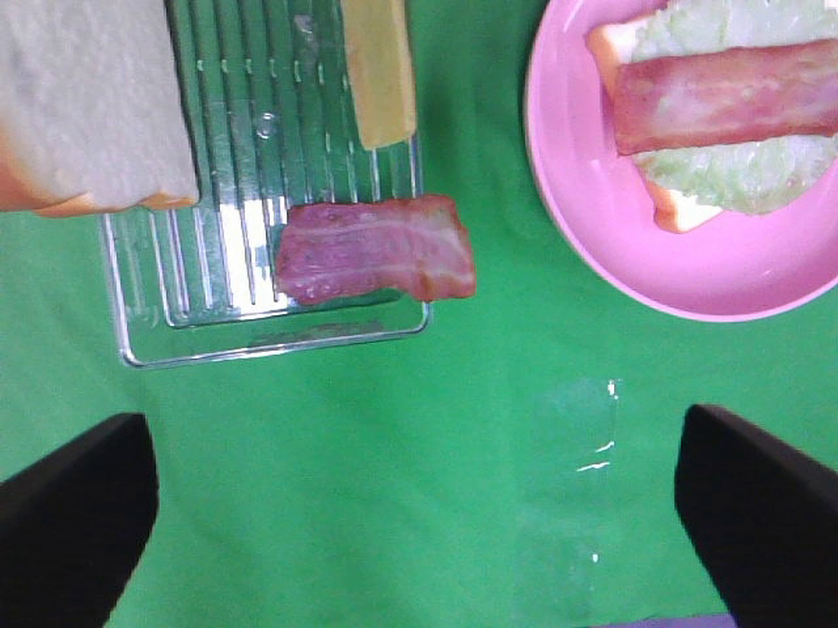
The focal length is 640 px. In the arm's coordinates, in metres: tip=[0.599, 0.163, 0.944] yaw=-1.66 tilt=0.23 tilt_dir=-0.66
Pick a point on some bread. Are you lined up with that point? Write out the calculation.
Bread: at (94, 136)
Going straight down, the gripper lands at: (358, 280)
Gap right in the image: about -0.094 m
Gap up in the image: about 0.061 m
Image right, in the arm's axes = (cos(yaw), sin(yaw)) = (cos(-1.66), sin(-1.66)) = (-0.089, -0.996)
Image up, in the arm's axes = (-sin(yaw), cos(yaw)) = (0.996, -0.089)
Move = gap right * image right + gap up * image up = -0.094 * (-0.089, -0.996) + 0.061 * (0.996, -0.089) = (0.069, 0.088) m
Goal = tip + move = (0.599, 0.163) + (0.069, 0.088) = (0.668, 0.251) m
Length of the move = sqrt(0.069^2 + 0.088^2) = 0.112 m
Lined up (within 0.02 m)? 0.112 >= 0.02, so no
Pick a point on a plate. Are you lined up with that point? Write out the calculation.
Plate: at (743, 267)
Going straight down, the gripper lands at: (358, 280)
Gap right in the image: about 0.203 m
Gap up in the image: about 0.006 m
Image right, in the arm's axes = (cos(yaw), sin(yaw)) = (cos(-1.66), sin(-1.66)) = (-0.089, -0.996)
Image up, in the arm's axes = (-sin(yaw), cos(yaw)) = (0.996, -0.089)
Move = gap right * image right + gap up * image up = 0.203 * (-0.089, -0.996) + 0.006 * (0.996, -0.089) = (-0.012, -0.203) m
Goal = tip + move = (0.599, 0.163) + (-0.012, -0.203) = (0.587, -0.040) m
Length of the move = sqrt((-0.012)^2 + (-0.203)^2) = 0.203 m
Lined up (within 0.02 m)? 0.203 >= 0.02, so no
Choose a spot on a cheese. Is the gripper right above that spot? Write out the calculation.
Cheese: at (380, 62)
Going straight down, the gripper lands at: (358, 280)
Gap right in the image: about 0.008 m
Gap up in the image: about 0.099 m
Image right, in the arm's axes = (cos(yaw), sin(yaw)) = (cos(-1.66), sin(-1.66)) = (-0.089, -0.996)
Image up, in the arm's axes = (-sin(yaw), cos(yaw)) = (0.996, -0.089)
Move = gap right * image right + gap up * image up = 0.008 * (-0.089, -0.996) + 0.099 * (0.996, -0.089) = (0.098, -0.017) m
Goal = tip + move = (0.599, 0.163) + (0.098, -0.017) = (0.697, 0.146) m
Length of the move = sqrt(0.098^2 + (-0.017)^2) = 0.099 m
Lined up (within 0.02 m)? 0.099 >= 0.02, so no
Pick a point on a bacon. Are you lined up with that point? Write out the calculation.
Bacon: at (737, 94)
Going straight down, the gripper lands at: (358, 280)
Gap right in the image: about 0.176 m
Gap up in the image: about 0.091 m
Image right, in the arm's axes = (cos(yaw), sin(yaw)) = (cos(-1.66), sin(-1.66)) = (-0.089, -0.996)
Image up, in the arm's axes = (-sin(yaw), cos(yaw)) = (0.996, -0.089)
Move = gap right * image right + gap up * image up = 0.176 * (-0.089, -0.996) + 0.091 * (0.996, -0.089) = (0.075, -0.183) m
Goal = tip + move = (0.599, 0.163) + (0.075, -0.183) = (0.674, -0.020) m
Length of the move = sqrt(0.075^2 + (-0.183)^2) = 0.198 m
Lined up (within 0.02 m)? 0.198 >= 0.02, so no
